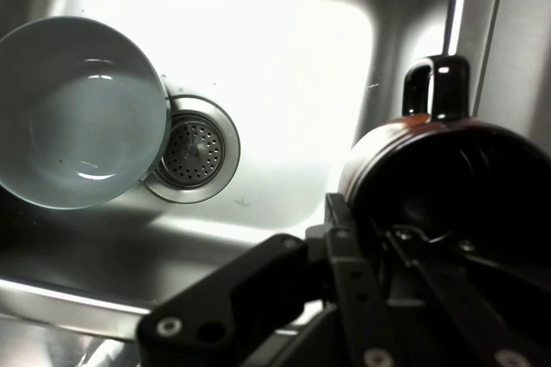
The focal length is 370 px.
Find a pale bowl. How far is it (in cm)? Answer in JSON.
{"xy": [66, 111], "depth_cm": 39.7}
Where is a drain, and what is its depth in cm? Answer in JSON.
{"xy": [193, 150], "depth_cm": 39.8}
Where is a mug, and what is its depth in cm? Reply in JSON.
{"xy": [487, 188], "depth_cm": 17.8}
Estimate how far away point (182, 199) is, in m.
0.399
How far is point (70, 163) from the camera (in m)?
0.396
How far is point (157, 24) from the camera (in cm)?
39.5
